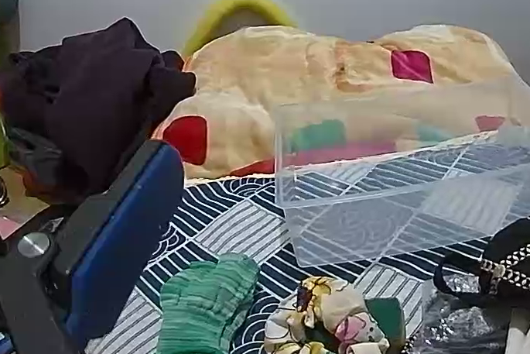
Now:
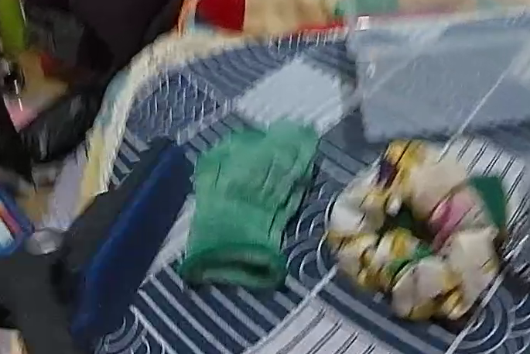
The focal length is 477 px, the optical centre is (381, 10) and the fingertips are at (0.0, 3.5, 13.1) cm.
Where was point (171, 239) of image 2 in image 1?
[144, 343]
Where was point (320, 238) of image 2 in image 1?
[260, 345]
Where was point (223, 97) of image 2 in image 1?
[184, 230]
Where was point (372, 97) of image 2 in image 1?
[301, 235]
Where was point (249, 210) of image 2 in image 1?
[203, 324]
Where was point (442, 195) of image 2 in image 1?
[343, 315]
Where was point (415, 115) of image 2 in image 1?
[339, 249]
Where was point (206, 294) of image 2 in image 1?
out of view
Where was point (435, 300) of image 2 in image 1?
out of view
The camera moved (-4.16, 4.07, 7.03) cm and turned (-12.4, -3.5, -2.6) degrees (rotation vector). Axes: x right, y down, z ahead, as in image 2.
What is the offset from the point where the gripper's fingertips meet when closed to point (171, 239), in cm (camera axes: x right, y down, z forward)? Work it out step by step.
Same point in image 1: (144, 343)
Lens distortion: too large to triangulate
Depth by eye ≈ 22.4 cm
Right of the camera ≈ -11.7 cm
Down from the camera ≈ 12.8 cm
Offset = (right, down, depth) − fingertips = (-11.7, 12.8, 22.4) − (0.0, 3.5, 13.1) = (-11.7, 9.3, 9.3) cm
Between the fingers? no
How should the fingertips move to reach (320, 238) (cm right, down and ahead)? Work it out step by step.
Same point in image 1: (260, 345)
Lens distortion: too large to triangulate
Depth by eye ≈ 23.5 cm
Right of the camera ≈ -3.3 cm
Down from the camera ≈ 12.4 cm
Offset = (right, down, depth) − fingertips = (-3.3, 12.4, 23.5) − (0.0, 3.5, 13.1) = (-3.3, 8.9, 10.4) cm
Between the fingers? no
